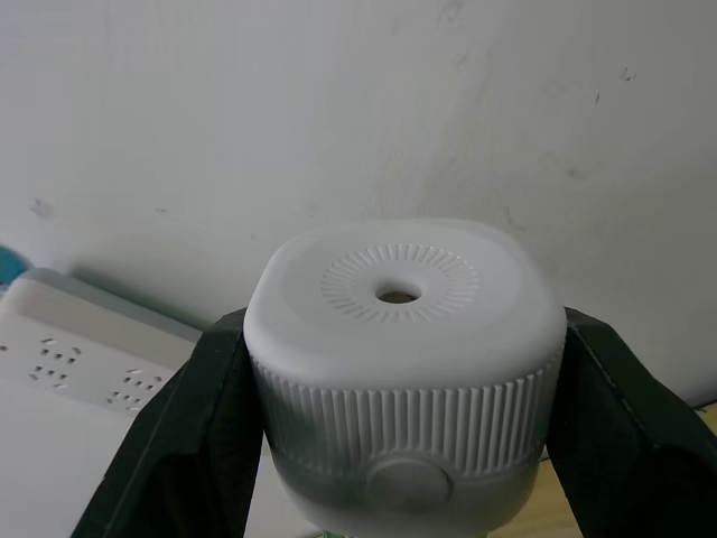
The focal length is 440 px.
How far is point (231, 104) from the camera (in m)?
0.15
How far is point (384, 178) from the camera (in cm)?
16.8
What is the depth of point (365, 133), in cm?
15.7
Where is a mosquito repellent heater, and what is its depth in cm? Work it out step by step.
Location: (404, 339)
Edges: (257, 378), (556, 378)
Apparent span = 556 - 257 = 299 px
Real span: about 4.8 cm
Distance = focal length * real span / apparent span = 440 * 4.8 / 299 = 7.1 cm
